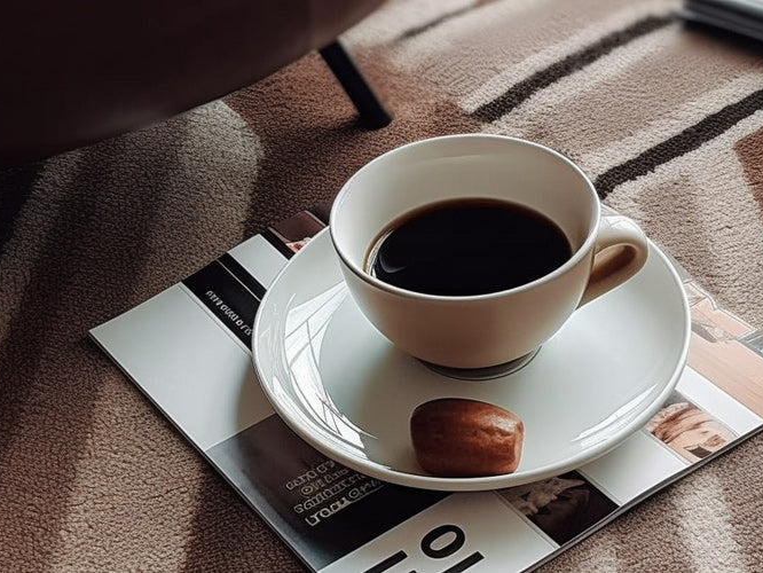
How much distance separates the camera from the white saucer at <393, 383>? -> Roughly 0.657 m
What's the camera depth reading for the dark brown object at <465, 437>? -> Roughly 0.620 m
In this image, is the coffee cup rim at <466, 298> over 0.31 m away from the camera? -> Yes
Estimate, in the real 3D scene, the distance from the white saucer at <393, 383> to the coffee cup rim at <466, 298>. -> Roughly 0.067 m
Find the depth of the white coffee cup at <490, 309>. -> Roughly 0.607 m
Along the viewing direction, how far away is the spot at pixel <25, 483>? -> Roughly 0.680 m
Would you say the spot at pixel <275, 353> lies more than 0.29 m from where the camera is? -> Yes
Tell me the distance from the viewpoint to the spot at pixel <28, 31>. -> Roughly 0.634 m
